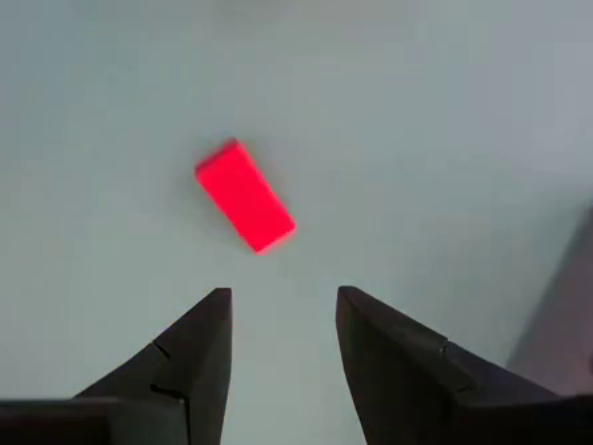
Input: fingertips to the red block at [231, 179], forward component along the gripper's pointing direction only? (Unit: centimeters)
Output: 13.5
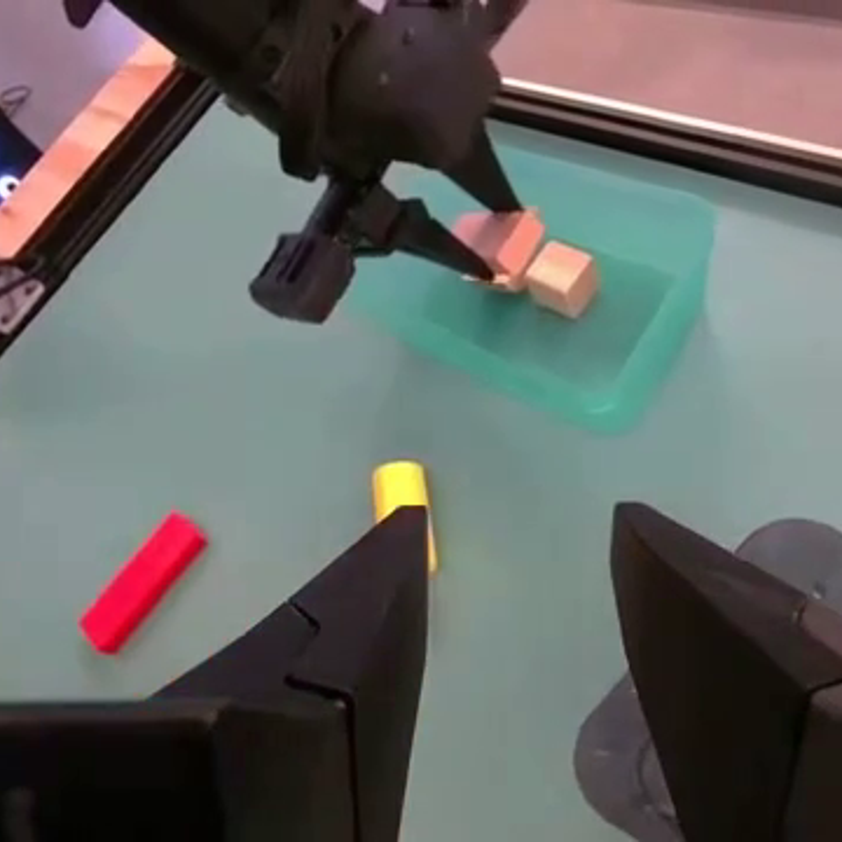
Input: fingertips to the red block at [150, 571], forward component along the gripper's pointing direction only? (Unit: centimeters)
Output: 31.6
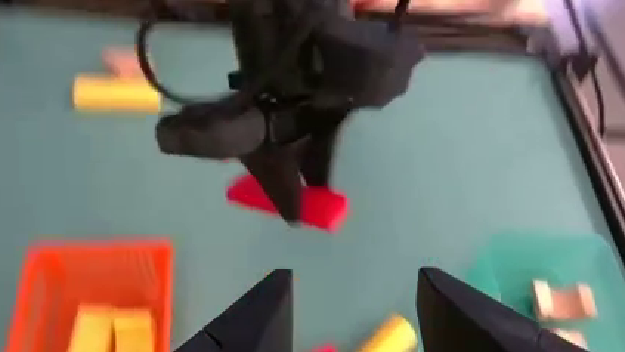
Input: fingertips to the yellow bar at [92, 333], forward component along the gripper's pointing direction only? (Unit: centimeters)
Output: 23.2
